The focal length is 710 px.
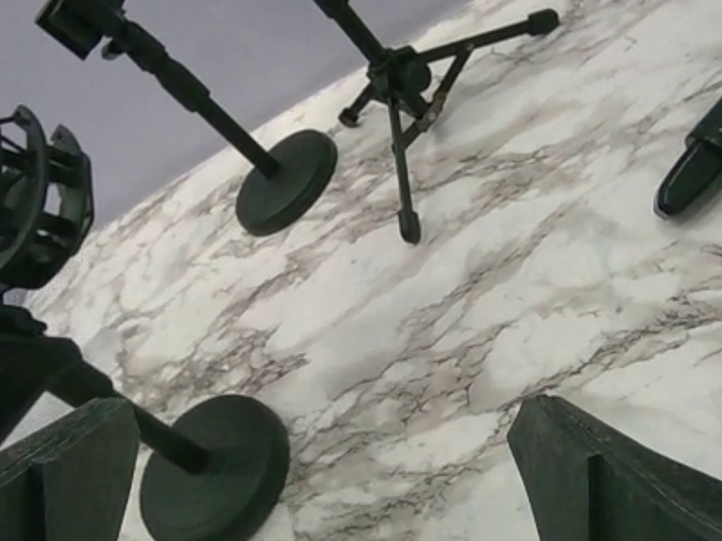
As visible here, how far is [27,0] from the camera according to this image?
26.83 inches

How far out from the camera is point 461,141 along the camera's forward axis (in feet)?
1.701

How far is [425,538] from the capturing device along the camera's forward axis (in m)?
0.346

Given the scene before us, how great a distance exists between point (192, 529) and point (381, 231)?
24.0 cm

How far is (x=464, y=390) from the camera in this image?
1.262ft

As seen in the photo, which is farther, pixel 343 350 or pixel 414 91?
pixel 414 91

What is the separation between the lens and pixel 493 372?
38.0cm

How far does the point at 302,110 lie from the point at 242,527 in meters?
0.435

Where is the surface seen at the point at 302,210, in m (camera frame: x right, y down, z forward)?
(-0.049, -0.050, 0.599)

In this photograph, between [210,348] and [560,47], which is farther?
[210,348]

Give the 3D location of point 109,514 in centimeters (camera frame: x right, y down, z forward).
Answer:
(-4.8, 4.7, 13.1)

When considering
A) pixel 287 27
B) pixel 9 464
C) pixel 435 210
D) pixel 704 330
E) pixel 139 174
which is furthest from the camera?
pixel 139 174

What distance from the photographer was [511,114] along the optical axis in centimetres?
50.0

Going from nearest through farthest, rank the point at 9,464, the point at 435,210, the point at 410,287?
the point at 9,464, the point at 410,287, the point at 435,210

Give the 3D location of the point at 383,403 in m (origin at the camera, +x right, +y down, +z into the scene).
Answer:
(0.013, 0.079, 0.418)

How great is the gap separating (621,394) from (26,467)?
11.14 inches

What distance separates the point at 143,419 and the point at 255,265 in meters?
0.222

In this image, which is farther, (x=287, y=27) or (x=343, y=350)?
(x=287, y=27)

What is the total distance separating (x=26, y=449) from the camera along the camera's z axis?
110mm

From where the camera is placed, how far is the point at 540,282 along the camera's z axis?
395mm

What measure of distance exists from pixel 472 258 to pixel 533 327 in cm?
7.5

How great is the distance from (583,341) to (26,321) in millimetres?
279

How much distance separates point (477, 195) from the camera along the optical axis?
472 millimetres
